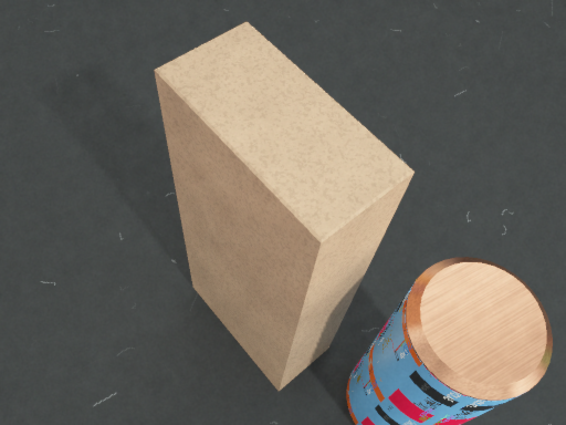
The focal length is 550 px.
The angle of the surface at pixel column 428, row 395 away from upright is 0°.
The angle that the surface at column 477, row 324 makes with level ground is 0°.
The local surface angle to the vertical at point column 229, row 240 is 0°.
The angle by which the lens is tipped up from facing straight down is 30°.
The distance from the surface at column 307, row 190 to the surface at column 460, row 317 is 79 mm.
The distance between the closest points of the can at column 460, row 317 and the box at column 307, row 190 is 18 mm.
